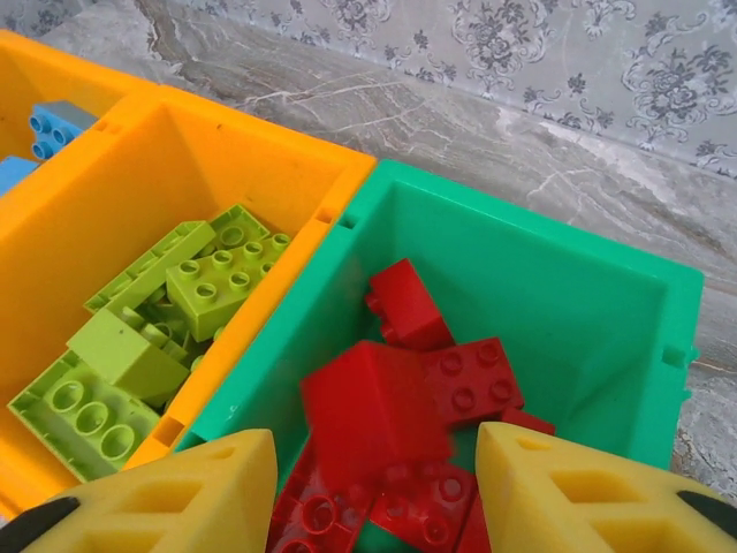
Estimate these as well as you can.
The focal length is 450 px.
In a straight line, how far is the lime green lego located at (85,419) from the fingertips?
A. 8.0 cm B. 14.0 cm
B.
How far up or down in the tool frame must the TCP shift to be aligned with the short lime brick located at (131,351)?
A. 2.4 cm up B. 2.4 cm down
B.
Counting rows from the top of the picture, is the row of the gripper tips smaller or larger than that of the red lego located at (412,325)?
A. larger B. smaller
A.
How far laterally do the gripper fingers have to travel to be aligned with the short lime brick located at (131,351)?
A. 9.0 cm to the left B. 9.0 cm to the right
A.
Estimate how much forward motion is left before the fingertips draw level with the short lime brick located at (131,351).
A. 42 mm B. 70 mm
B.
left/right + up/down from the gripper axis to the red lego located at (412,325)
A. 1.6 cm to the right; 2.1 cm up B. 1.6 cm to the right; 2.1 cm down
B.
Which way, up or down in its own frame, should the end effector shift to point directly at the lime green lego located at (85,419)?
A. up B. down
B.
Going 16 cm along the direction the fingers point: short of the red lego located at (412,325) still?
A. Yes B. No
B.
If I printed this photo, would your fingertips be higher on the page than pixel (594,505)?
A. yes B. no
A.
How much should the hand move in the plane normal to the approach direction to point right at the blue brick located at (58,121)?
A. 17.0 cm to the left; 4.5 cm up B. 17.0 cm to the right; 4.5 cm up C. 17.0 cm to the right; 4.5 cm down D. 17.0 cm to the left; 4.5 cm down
A.
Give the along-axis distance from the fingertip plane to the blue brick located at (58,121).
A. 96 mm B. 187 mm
B.
